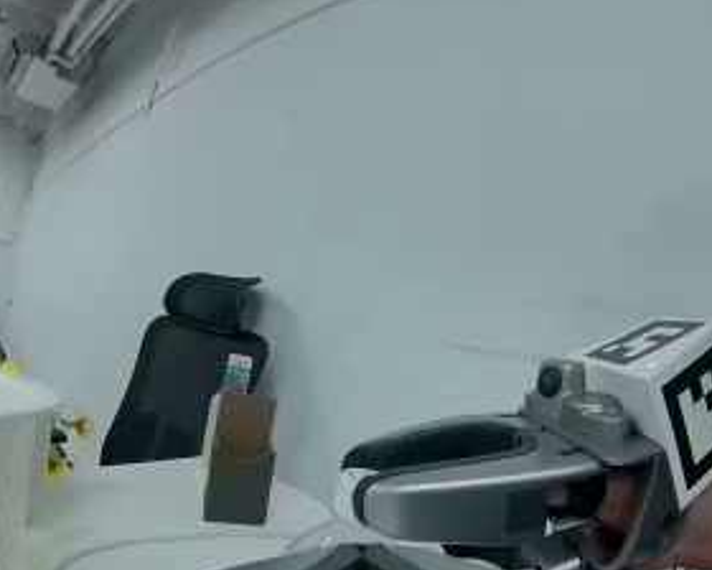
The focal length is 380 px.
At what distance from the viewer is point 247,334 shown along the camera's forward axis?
95.7cm

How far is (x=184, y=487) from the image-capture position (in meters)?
0.501

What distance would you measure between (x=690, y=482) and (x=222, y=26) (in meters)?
2.296

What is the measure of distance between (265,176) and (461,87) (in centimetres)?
64.6

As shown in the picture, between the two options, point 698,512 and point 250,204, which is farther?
point 250,204

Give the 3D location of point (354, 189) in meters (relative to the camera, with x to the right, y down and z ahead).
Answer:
(-0.003, -0.246, 0.996)

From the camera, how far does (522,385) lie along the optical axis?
653mm

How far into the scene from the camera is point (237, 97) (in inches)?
57.58

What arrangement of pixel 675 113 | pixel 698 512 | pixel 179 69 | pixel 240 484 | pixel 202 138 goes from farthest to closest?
1. pixel 179 69
2. pixel 202 138
3. pixel 675 113
4. pixel 240 484
5. pixel 698 512

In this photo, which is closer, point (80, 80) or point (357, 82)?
point (357, 82)

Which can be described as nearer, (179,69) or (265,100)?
(265,100)

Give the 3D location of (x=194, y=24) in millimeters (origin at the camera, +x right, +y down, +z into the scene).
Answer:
(-921, -1555, 2021)

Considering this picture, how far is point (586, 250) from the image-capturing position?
2.133 ft

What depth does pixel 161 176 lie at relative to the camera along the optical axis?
1.708 metres

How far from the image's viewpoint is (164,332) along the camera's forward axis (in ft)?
3.598

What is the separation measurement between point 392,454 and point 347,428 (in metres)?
0.695

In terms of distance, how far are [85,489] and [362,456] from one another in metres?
0.464

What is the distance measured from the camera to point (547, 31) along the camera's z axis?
79.3 cm

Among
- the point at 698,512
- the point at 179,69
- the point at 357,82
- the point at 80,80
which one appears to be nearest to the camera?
the point at 698,512

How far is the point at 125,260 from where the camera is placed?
1758mm

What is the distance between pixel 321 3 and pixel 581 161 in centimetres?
115.3

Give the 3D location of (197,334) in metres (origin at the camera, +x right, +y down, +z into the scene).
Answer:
(-0.449, 0.131, 1.035)

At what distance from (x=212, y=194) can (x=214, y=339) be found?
0.642 meters
